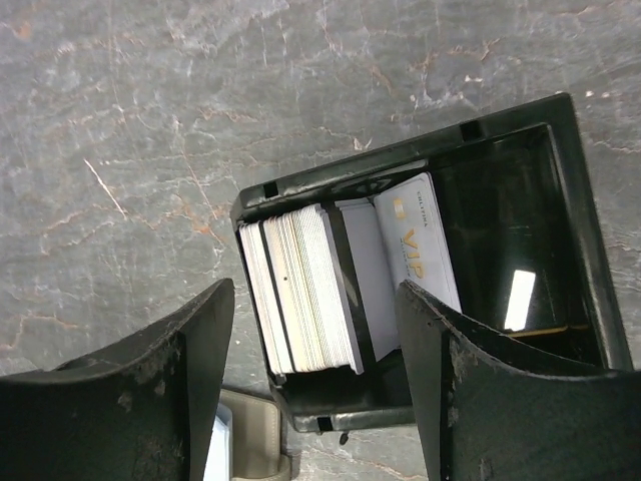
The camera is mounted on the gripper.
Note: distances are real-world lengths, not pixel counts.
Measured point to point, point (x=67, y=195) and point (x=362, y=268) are 28.2 centimetres apart.
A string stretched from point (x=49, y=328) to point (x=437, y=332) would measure 39.6 centimetres.
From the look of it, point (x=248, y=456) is 29.0 centimetres from the camera.
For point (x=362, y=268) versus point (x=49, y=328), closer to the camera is point (x=362, y=268).
